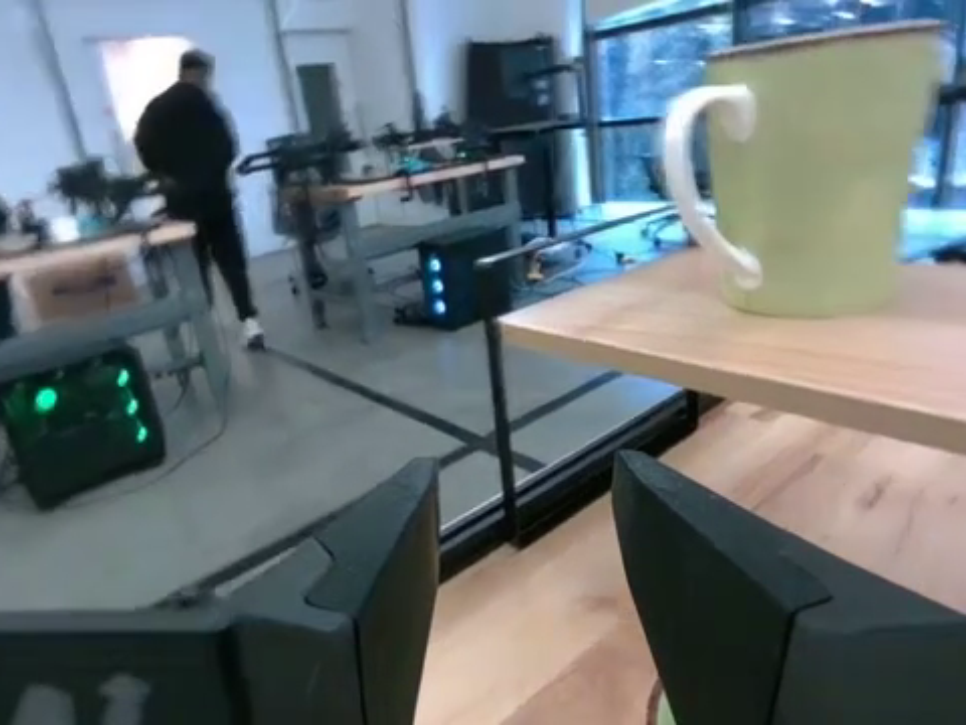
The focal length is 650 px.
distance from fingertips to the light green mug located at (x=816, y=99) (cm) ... 24.0
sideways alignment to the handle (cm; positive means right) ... 10.3
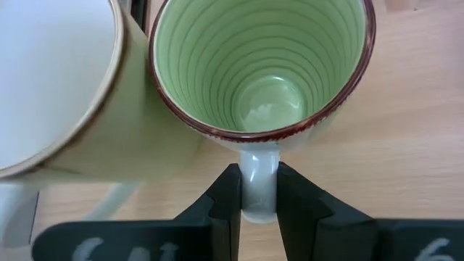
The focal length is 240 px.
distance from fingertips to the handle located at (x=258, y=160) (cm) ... 1.6
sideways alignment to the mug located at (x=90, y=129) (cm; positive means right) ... -5.7
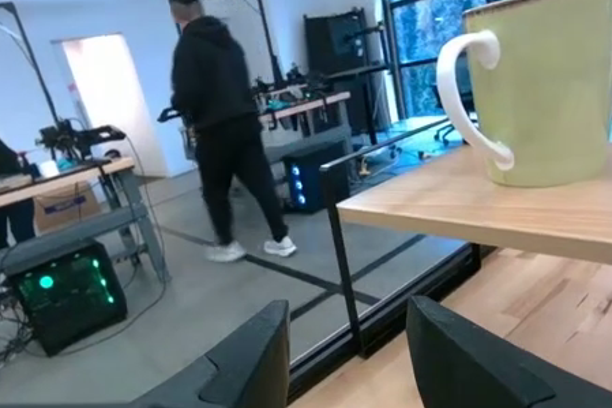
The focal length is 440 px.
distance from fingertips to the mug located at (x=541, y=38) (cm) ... 24.1
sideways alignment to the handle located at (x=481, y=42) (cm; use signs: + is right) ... 9.9
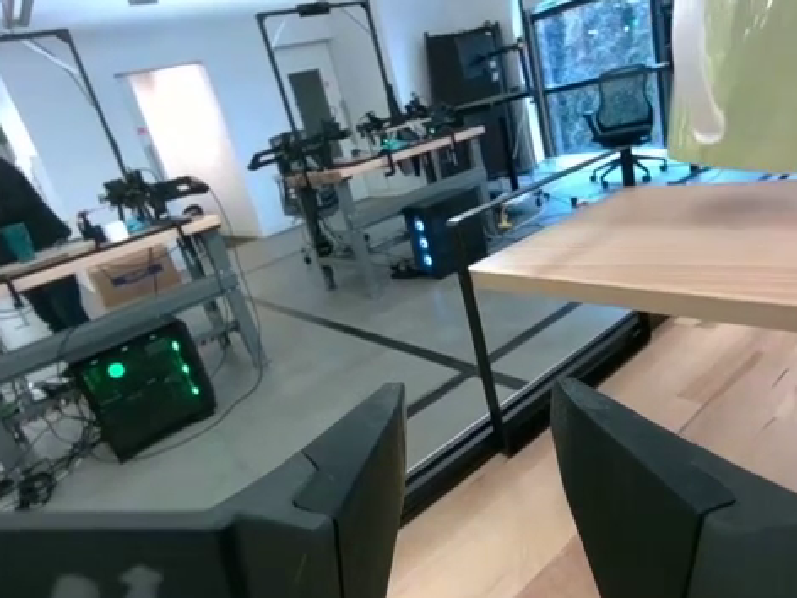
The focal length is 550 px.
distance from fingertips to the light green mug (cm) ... 25.6
